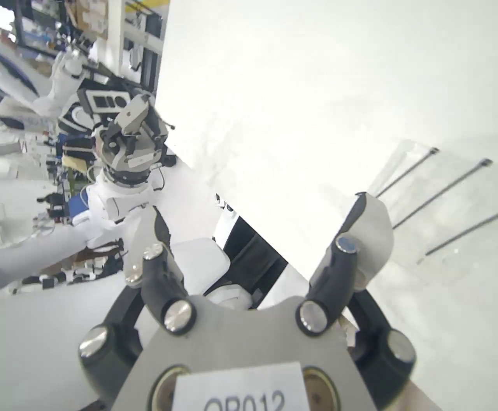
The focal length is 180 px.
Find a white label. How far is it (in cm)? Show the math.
Position in the image: (275, 387)
Edges: (176, 386), (304, 386)
Span in the image = 304 − 176 = 128 px
Physical span ≈ 3.2 cm
Distance from the camera = focal length × physical span ÷ span in the image = 180 × 3.2 ÷ 128 = 4.5 cm
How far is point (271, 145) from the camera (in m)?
0.300
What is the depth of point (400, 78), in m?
0.187
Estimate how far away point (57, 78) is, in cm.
104.9
